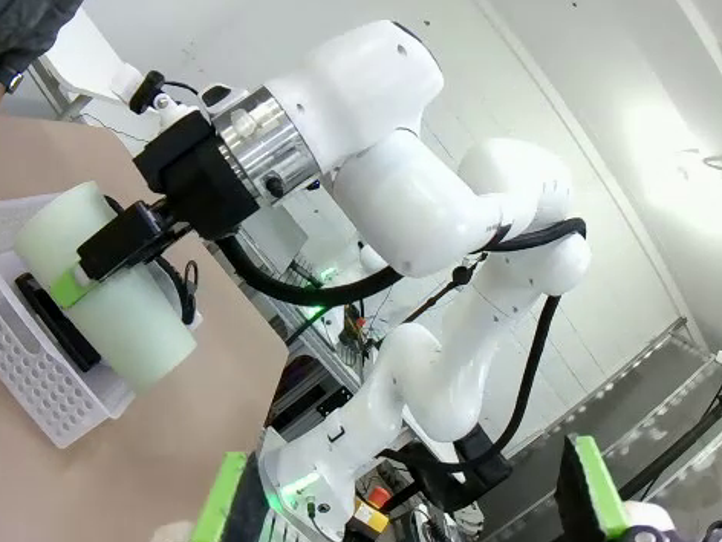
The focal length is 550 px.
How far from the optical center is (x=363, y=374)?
2265 millimetres

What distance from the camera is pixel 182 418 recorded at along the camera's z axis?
0.60 m

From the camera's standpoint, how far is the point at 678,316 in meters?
3.62

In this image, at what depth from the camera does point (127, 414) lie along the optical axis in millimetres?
513

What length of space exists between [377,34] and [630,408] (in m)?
3.67

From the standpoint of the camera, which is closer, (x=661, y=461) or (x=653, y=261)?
(x=661, y=461)

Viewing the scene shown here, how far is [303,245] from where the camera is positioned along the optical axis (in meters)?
2.83

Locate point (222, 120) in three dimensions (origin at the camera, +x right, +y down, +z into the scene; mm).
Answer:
(-98, -107, 373)

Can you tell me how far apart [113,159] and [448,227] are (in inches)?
31.06

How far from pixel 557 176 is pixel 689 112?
240.4 centimetres

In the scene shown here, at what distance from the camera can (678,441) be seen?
577mm

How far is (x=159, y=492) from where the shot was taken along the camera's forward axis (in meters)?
0.47

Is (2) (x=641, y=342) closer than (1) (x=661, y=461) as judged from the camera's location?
No

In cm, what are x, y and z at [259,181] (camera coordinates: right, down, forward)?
(-7.1, -6.2, 37.5)

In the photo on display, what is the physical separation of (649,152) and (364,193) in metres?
3.08

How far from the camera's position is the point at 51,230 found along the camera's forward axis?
351 millimetres

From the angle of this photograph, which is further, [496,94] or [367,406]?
[496,94]
